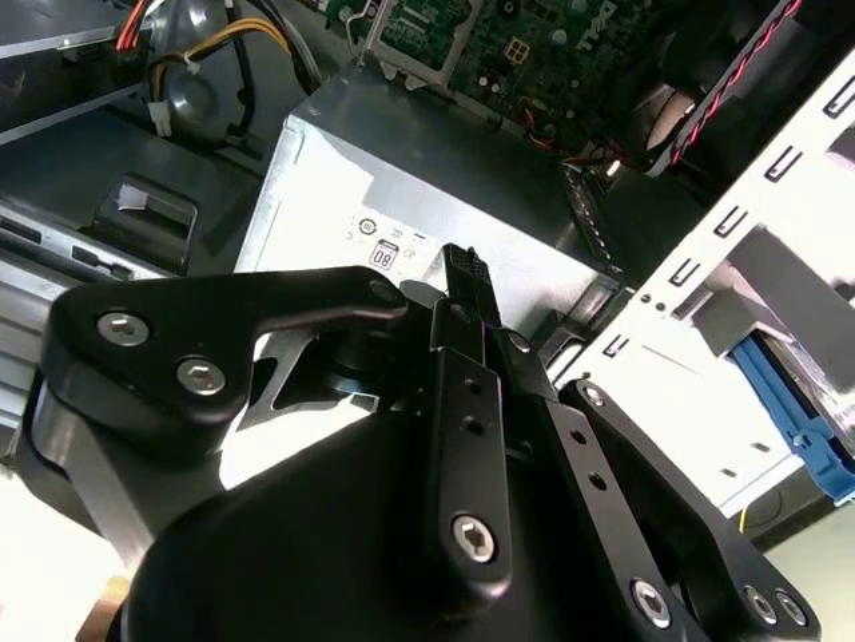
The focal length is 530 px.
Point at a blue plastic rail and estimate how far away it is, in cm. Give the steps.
Pixel: (780, 395)
Endpoints: (779, 431), (814, 406)
Span in pixels = √((814 - 779)² + (431 - 406)²) = 43 px
Real span ≈ 2.3 cm
Distance from the camera = focal length · real span / span in pixels = 530 · 2.3 / 43 = 28.3 cm
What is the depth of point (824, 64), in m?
0.153
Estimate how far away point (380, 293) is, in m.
0.113
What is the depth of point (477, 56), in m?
0.284
